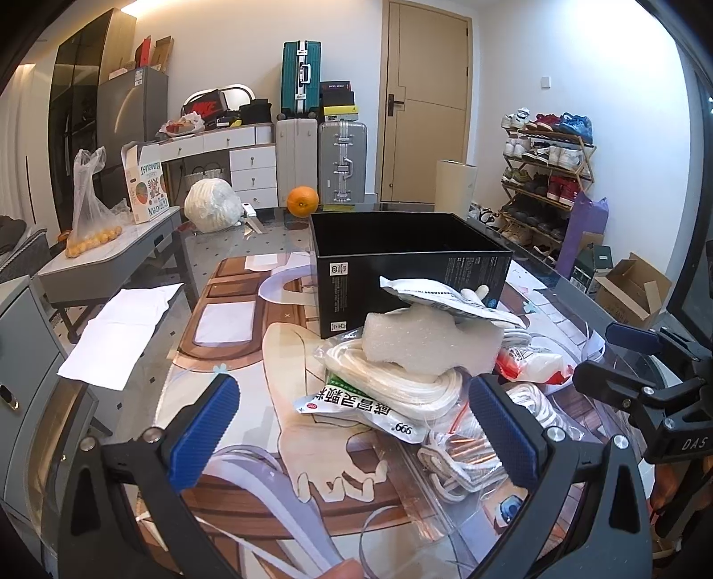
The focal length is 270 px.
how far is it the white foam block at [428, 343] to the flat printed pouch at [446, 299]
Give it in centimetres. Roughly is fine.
They're about 3 cm apart.
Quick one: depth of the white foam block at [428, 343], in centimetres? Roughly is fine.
Roughly 15 cm.
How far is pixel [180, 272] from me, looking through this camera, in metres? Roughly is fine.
0.32 m from the camera.
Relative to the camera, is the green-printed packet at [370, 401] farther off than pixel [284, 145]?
No.
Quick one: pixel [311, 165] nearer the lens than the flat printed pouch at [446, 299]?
No.
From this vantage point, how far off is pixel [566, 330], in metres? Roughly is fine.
Close to 0.24 m.
